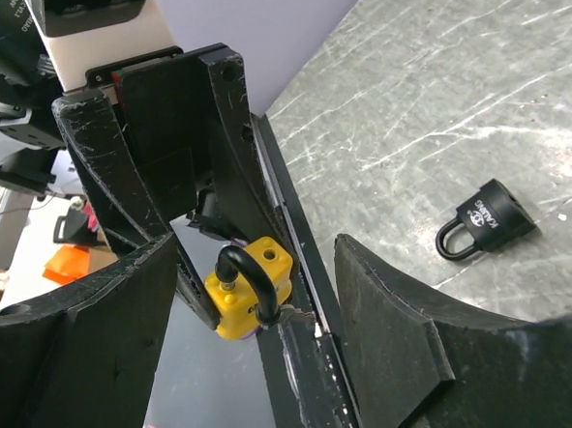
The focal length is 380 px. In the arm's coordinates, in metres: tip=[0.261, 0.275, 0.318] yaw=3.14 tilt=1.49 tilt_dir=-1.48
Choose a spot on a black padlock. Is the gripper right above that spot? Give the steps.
Black padlock: pixel (491, 214)
Spot straight below the gripper: (538, 344)
Error right in the picture ~ 0.007 m (measured parallel to the ground, though from here the point appears left of the landing spot)
Error up in the picture ~ 0.111 m
Picture right, in the arm's axes = (cos(yaw), sin(yaw)) = (cos(3.14), sin(3.14)) = (-1.000, 0.002)
Picture up, in the arm's axes = (-sin(yaw), cos(yaw)) = (-0.002, -1.000)
Move = error right * picture right + error up * picture up = 0.007 * (-1.000, 0.002) + 0.111 * (-0.002, -1.000) = (-0.007, -0.111) m
New position = tip + move = (0.261, 0.275) + (-0.007, -0.111) = (0.254, 0.164) m
Length of the move = sqrt((-0.007)**2 + (-0.111)**2) = 0.111 m
Lined up (within 0.02 m)? 0.111 >= 0.02, so no
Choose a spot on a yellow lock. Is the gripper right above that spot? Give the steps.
Yellow lock: pixel (237, 302)
Spot straight below the gripper: (538, 344)
Error right in the picture ~ -0.038 m
Error up in the picture ~ -0.011 m (measured parallel to the ground, though from here the point appears above the landing spot)
Picture right, in the arm's axes = (cos(yaw), sin(yaw)) = (cos(3.14), sin(3.14)) = (-1.000, 0.002)
Picture up, in the arm's axes = (-sin(yaw), cos(yaw)) = (-0.002, -1.000)
Move = error right * picture right + error up * picture up = -0.038 * (-1.000, 0.002) + (-0.011) * (-0.002, -1.000) = (0.038, 0.011) m
New position = tip + move = (0.261, 0.275) + (0.038, 0.011) = (0.299, 0.286) m
Length of the move = sqrt(0.038**2 + 0.011**2) = 0.040 m
Lined up (within 0.02 m)? 0.040 >= 0.02, so no
